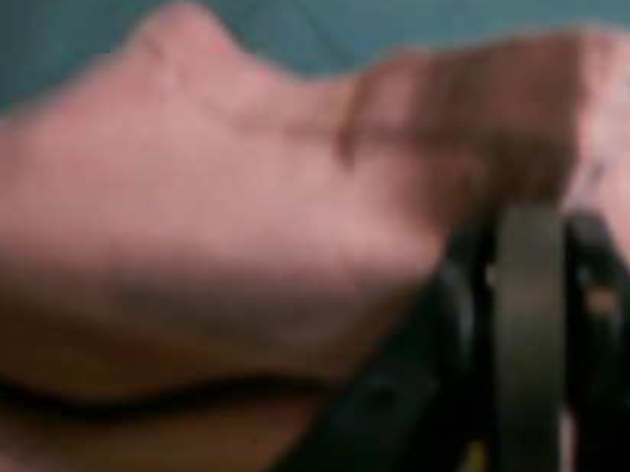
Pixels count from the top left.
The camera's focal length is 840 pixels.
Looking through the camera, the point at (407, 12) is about 26.7 cm away.
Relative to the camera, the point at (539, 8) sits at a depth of 25.4 cm.
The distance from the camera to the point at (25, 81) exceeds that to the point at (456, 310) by 20.9 cm.
